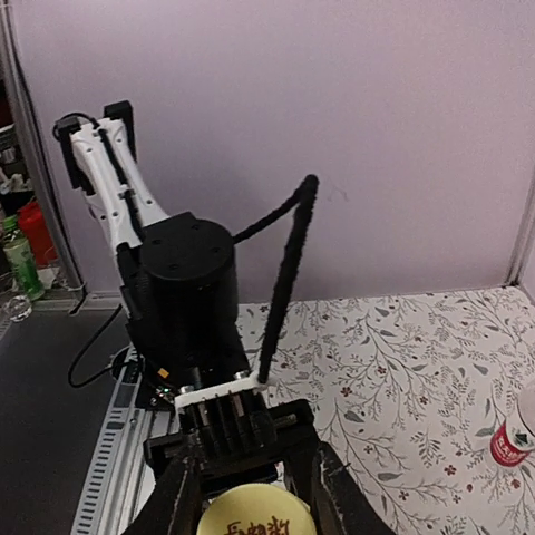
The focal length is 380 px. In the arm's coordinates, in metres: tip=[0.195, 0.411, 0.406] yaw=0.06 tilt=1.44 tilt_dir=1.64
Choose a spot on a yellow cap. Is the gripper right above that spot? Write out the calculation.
Yellow cap: pixel (255, 516)
Going straight down, the gripper lands: below the picture
Error right in the picture ≈ 0.000 m
Error up in the picture ≈ -0.018 m, ignoring height (the point only appears above the landing spot because of the viewpoint)
Picture right, in the arm's axes = (cos(yaw), sin(yaw)) = (cos(0.06), sin(0.06)) = (0.998, 0.060)
Picture up, in the arm's axes = (-sin(yaw), cos(yaw)) = (-0.060, 0.998)
Move = error right · picture right + error up · picture up = 0.000 · (0.998, 0.060) + (-0.018) · (-0.060, 0.998) = (0.001, -0.018) m
Target = tip + move = (0.195, 0.411) + (0.001, -0.018) = (0.196, 0.393) m
Length of the move = √(0.001² + (-0.018)²) = 0.018 m
Lined up (within 0.02 m)? 0.018 < 0.02, so yes
